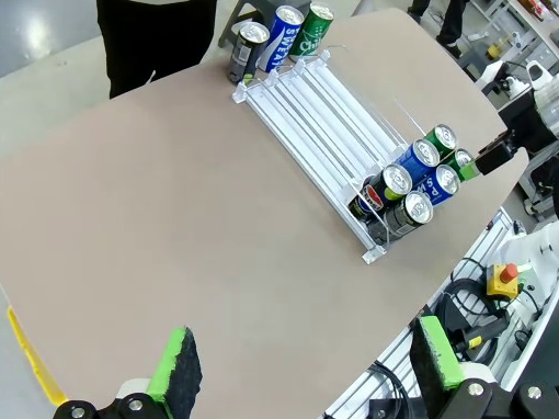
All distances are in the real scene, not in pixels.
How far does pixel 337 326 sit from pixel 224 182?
0.283m

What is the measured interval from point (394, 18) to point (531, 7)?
1.484 metres

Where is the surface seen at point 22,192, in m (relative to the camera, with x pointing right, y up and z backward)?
(-0.380, 0.028, -0.504)

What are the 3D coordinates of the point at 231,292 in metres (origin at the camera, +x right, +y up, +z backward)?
(-0.068, -0.117, -0.554)

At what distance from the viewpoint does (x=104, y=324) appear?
1.569ft

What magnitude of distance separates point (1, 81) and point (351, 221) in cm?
173.6

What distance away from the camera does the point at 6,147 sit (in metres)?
1.363

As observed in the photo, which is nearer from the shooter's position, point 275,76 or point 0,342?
point 275,76

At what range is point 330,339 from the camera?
0.574m

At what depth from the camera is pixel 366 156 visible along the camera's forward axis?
0.732 meters

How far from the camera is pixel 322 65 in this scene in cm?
79.9

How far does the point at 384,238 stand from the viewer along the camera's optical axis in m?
0.631

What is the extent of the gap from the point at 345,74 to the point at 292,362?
599 millimetres

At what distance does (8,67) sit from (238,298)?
1755mm

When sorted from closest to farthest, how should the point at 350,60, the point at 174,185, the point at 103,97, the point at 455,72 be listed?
the point at 174,185 → the point at 350,60 → the point at 455,72 → the point at 103,97

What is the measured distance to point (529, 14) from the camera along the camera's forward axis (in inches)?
67.76

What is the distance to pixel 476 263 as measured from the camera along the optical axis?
931 mm

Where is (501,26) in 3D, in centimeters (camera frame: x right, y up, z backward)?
(175.1, 145.1, -257.1)

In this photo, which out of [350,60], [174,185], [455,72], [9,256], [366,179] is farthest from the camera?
[455,72]

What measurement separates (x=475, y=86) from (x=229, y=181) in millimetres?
816

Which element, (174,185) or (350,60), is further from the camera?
(350,60)

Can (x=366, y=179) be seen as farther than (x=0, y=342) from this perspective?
No

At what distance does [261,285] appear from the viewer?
57.4cm
